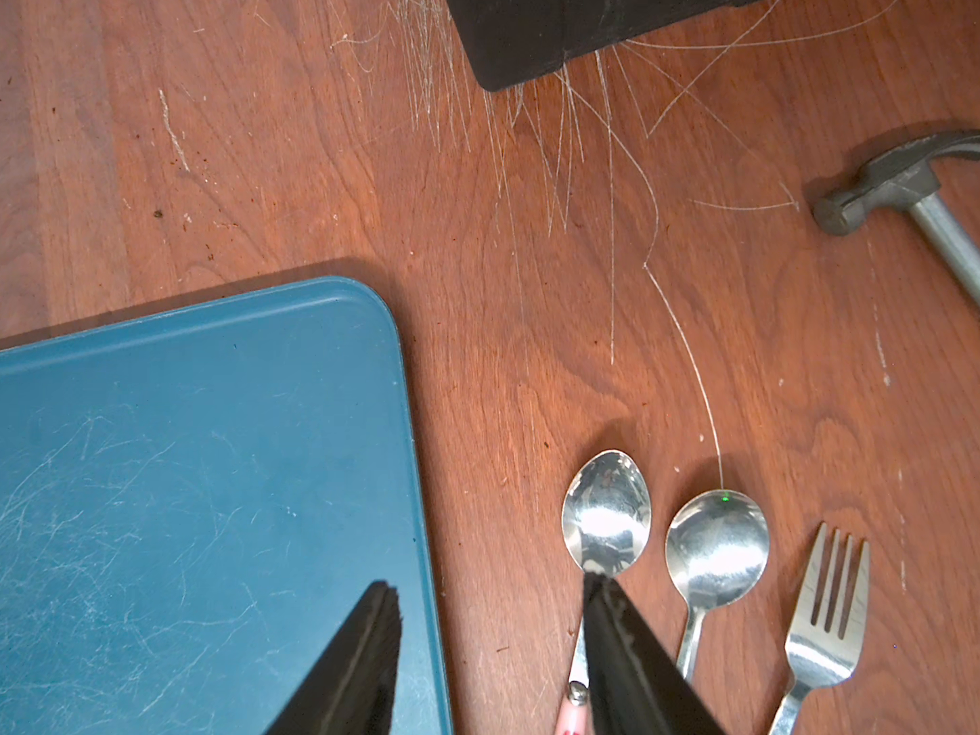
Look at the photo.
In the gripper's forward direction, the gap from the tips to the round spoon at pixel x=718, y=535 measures 6.6 cm.
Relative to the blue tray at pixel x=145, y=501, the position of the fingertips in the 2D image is lower.
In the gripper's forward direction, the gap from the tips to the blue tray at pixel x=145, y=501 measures 11.4 cm.
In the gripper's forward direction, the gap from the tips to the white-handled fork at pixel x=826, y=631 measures 4.7 cm.
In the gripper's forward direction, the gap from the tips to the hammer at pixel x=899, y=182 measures 12.4 cm.
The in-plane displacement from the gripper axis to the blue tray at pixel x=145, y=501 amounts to 18.3 cm left and 8.3 cm down.
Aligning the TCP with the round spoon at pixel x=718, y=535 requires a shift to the right.
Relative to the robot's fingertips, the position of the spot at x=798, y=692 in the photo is lower.
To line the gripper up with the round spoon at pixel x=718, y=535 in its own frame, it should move 8.5 cm right and 5.1 cm down.
